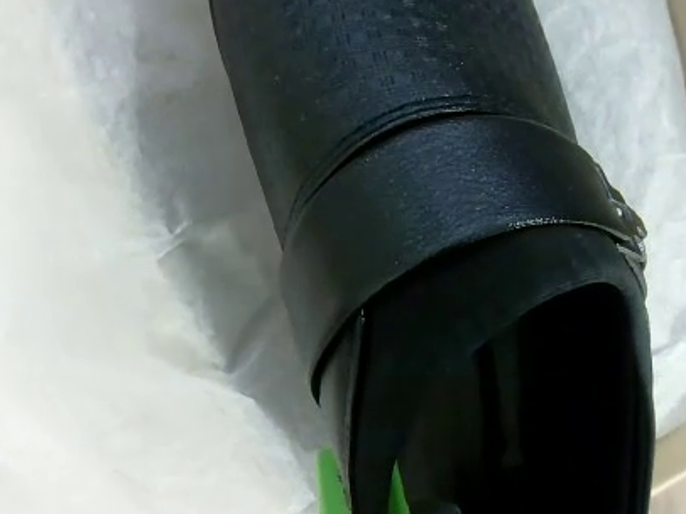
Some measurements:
### What's the camera's distance to point (646, 164)?
20.9 cm

### How far into the scene is point (506, 178), counting from the camera?
9.5 cm

### how far is it point (675, 136) to point (78, 164)
21.2 cm

### What is the distance between the camera and point (394, 247)?
9.4 cm

### Determine whether point (78, 164) is positioned at a distance of less than 40 cm from the camera. Write 1 for yes and 0 for no.
1

### What's the camera depth reading for point (675, 136)?
20.9 cm

